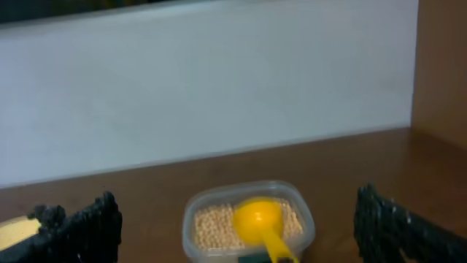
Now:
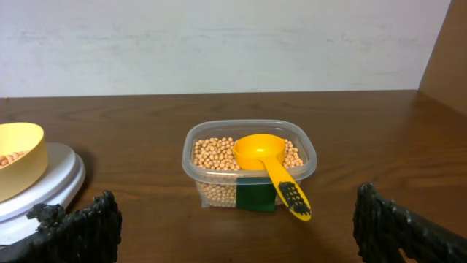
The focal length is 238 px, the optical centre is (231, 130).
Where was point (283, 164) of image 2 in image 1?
[282, 234]
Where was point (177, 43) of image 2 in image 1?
[174, 116]
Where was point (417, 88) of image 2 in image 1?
[409, 124]
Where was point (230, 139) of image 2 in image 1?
[229, 209]
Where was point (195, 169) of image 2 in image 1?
[195, 251]
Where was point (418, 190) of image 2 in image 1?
hidden
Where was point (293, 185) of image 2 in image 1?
[292, 260]
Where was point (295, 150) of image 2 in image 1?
[294, 215]
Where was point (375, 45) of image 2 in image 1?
[358, 93]
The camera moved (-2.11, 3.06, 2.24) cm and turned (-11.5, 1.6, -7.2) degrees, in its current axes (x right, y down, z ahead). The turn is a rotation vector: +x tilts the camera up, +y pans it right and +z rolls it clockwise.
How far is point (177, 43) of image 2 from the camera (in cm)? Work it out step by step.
Match in image 1: (174, 116)
Lens distortion: small
With the camera's turn undone = (174, 116) rotated by (11.5, -1.6, 7.2) degrees = (170, 59)
Shift in y = 59 - 43 = 16 px
Pixels from centre = 59 - 130 = -71 px
Depth = (focal length · move down - pixels from centre · move ahead) / shift = (238 · 3.06 - (-71) · 2.24) / 16 = (728.28 - (-159.04)) / 16 = 887.32 / 16 = 55.5 cm
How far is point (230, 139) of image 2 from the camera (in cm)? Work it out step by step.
Match in image 1: (229, 209)
Lens distortion: small
With the camera's turn undone = (229, 209) rotated by (11.5, -1.6, 7.2) degrees = (216, 158)
Shift in y = 158 - 139 = 19 px
Pixels from centre = 158 - 130 = 28 px
Depth = (focal length · move down - pixels from centre · move ahead) / shift = (238 · 3.06 - 28 · 2.24) / 19 = (728.28 - 62.72) / 19 = 665.56 / 19 = 35.0 cm
